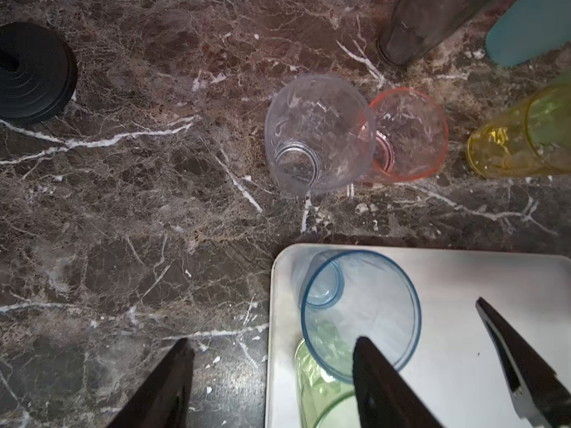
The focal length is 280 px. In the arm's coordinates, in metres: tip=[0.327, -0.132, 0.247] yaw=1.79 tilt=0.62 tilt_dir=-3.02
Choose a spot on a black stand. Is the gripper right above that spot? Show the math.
Black stand: at (22, 62)
Where the gripper would land: (253, 272)
Gap right in the picture ≈ -0.266 m
Gap up in the picture ≈ 0.227 m
Picture right, in the arm's axes = (cos(yaw), sin(yaw)) = (cos(1.79), sin(1.79)) = (-0.217, 0.976)
Picture up, in the arm's axes = (-sin(yaw), cos(yaw)) = (-0.976, -0.217)
Move = gap right * picture right + gap up * picture up = -0.266 * (-0.217, 0.976) + 0.227 * (-0.976, -0.217) = (-0.164, -0.309) m
New position = tip + move = (0.327, -0.132) + (-0.164, -0.309) = (0.163, -0.441) m
Distance to move = sqrt((-0.164)^2 + (-0.309)^2) = 0.350 m
Lined up (within 0.02 m)? 0.350 >= 0.02, so no
